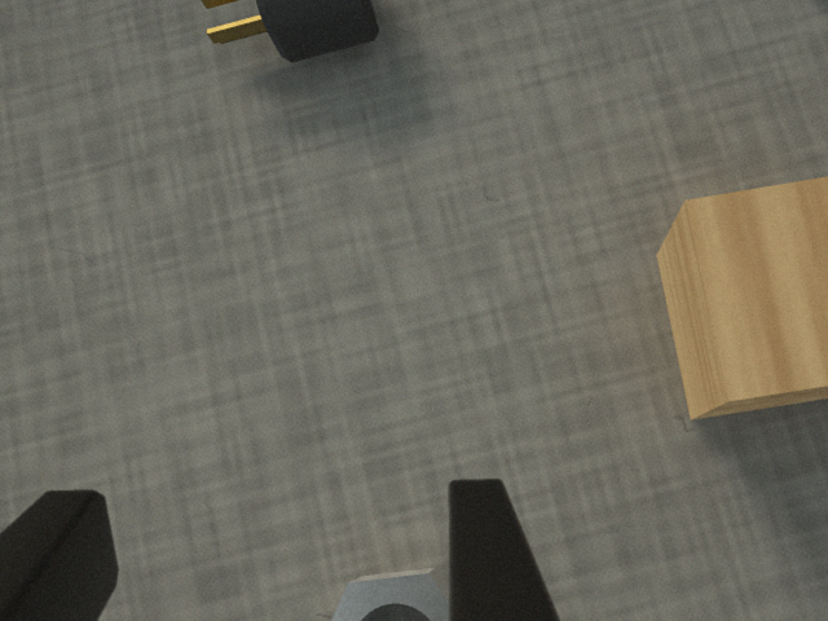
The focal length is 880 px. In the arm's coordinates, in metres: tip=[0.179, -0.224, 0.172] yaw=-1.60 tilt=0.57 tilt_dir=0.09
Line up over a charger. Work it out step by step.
Charger: pixel (303, 26)
Spot straight below the gripper: (431, 510)
Error right in the image ~ -0.033 m
Error up in the image ~ 0.146 m
Image right, in the arm's axes = (cos(yaw), sin(yaw)) = (cos(-1.60), sin(-1.60)) = (-0.029, -1.000)
Image up, in the arm's axes = (-sin(yaw), cos(yaw)) = (1.000, -0.029)
Move = error right * image right + error up * image up = -0.033 * (-0.029, -1.000) + 0.146 * (1.000, -0.029) = (0.147, 0.029) m
New position = tip + move = (0.179, -0.224) + (0.147, 0.029) = (0.326, -0.195) m
Distance to move = sqrt(0.147**2 + 0.029**2) = 0.150 m
Lined up before moving (within 0.02 m)? 0.150 >= 0.02, so no
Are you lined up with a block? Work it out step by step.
Block: pixel (795, 294)
Spot straight below the gripper: (431, 510)
Error right in the image ~ 0.097 m
Error up in the image ~ 0.050 m
Image right, in the arm's axes = (cos(yaw), sin(yaw)) = (cos(-1.60), sin(-1.60)) = (-0.029, -1.000)
Image up, in the arm's axes = (-sin(yaw), cos(yaw)) = (1.000, -0.029)
Move = error right * image right + error up * image up = 0.097 * (-0.029, -1.000) + 0.050 * (1.000, -0.029) = (0.047, -0.098) m
New position = tip + move = (0.179, -0.224) + (0.047, -0.098) = (0.226, -0.322) m
Distance to move = sqrt(0.047**2 + (-0.098)**2) = 0.109 m
Lined up (within 0.02 m)? 0.109 >= 0.02, so no
